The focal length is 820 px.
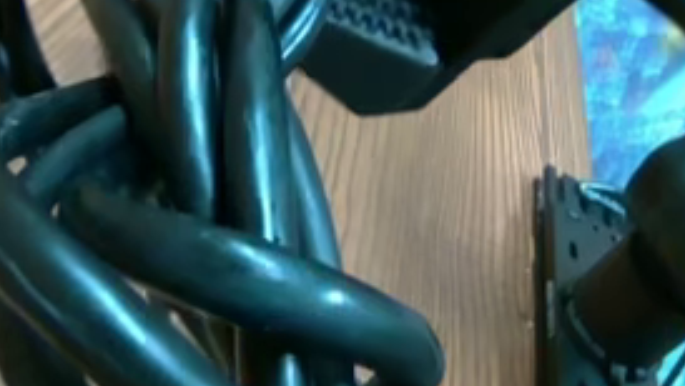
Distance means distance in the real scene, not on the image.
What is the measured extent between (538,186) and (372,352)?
0.549m

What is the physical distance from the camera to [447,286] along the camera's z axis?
488 millimetres

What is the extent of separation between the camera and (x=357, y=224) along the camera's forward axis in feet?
1.593

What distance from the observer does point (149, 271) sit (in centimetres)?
7.2

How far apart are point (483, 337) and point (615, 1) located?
0.609m

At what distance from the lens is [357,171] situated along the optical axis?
0.518 metres

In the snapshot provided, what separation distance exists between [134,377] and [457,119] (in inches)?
22.34

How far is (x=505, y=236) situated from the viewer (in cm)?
55.0

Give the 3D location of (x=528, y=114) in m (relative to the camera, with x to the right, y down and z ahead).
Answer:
(0.155, -0.067, 0.680)

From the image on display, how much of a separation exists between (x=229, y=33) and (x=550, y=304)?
43.4 centimetres

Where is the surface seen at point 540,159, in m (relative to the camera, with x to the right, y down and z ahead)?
(0.155, -0.027, 0.638)

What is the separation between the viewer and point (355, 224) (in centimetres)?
48.5

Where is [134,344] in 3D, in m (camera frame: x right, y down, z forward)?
(-0.017, 0.012, 0.067)

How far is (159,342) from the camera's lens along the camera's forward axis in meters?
0.067

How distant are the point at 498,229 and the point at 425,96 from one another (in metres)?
0.405

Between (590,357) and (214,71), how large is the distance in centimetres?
41.5

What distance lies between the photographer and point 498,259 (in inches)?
20.88

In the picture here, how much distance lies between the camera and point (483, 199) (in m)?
0.566
